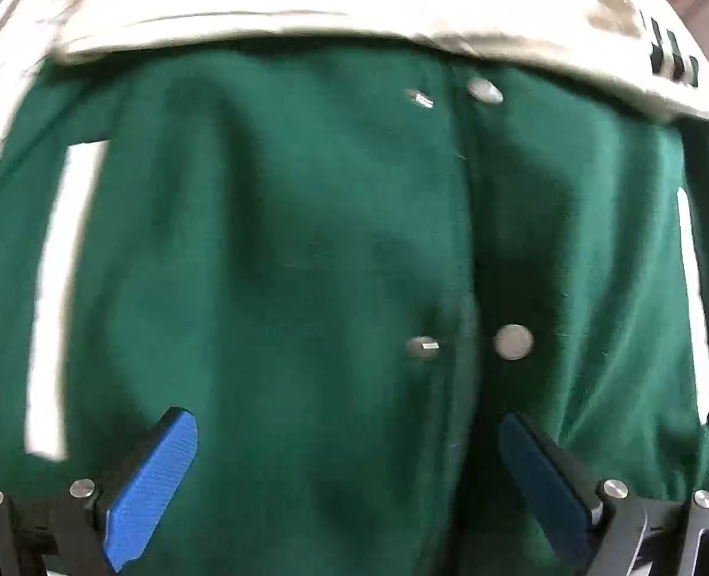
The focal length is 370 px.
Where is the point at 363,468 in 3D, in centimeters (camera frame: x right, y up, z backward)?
(0.3, -5.5, -10.4)

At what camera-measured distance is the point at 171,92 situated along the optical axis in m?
0.123

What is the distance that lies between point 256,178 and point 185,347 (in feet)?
0.195

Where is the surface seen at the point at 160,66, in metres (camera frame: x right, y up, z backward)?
(-0.085, 0.100, -0.127)

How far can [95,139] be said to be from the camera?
0.122 m

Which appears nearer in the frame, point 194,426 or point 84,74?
point 194,426

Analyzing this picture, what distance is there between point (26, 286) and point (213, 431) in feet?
0.336

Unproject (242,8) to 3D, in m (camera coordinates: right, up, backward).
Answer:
(-0.051, 0.131, -0.131)

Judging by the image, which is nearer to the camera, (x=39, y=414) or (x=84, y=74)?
(x=39, y=414)

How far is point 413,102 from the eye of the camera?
0.418 ft

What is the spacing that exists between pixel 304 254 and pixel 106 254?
74 millimetres

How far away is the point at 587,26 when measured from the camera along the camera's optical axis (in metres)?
0.150

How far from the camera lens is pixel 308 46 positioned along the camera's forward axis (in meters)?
0.133

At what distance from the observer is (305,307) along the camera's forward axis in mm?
113

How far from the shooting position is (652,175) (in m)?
0.111

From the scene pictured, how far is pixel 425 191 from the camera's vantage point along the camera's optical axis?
0.391 feet

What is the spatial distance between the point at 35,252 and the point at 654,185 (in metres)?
0.255

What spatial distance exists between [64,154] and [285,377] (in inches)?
5.47

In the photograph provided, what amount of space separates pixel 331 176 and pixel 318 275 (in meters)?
0.033

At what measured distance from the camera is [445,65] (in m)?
0.135
